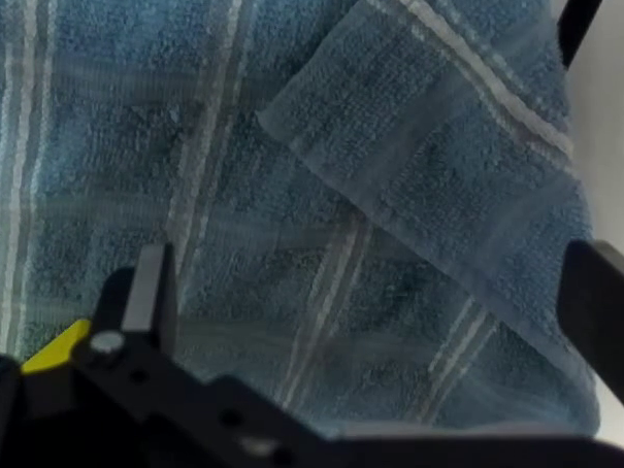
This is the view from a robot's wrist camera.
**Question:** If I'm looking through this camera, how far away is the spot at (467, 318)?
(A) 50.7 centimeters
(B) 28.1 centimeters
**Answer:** B

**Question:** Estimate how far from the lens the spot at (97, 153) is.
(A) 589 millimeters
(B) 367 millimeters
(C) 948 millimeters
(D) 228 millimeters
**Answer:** D

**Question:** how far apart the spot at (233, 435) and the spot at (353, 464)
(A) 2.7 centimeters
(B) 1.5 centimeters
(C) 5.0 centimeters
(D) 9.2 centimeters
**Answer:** B

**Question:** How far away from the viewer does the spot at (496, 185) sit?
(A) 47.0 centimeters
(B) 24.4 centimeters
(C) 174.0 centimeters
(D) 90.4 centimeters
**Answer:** B

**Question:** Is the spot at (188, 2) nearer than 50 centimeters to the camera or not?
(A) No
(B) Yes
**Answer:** B

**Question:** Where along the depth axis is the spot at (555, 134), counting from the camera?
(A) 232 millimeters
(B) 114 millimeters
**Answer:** A

